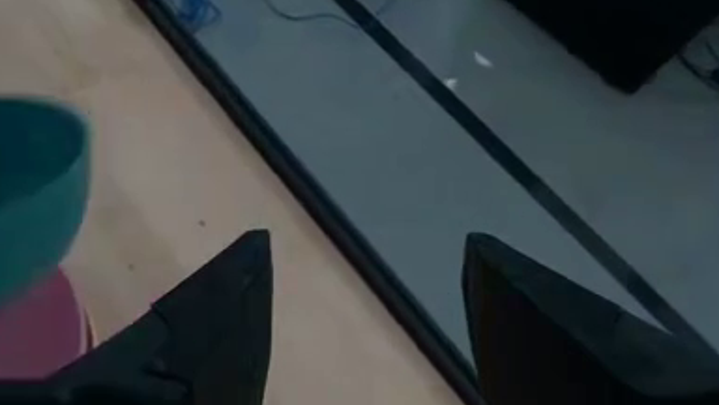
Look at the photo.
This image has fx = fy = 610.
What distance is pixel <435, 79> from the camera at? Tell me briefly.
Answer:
5.9 feet, roughly.
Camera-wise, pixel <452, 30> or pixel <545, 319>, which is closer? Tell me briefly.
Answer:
Closer: pixel <545, 319>
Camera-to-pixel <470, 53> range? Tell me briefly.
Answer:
About 6.2 feet from the camera.
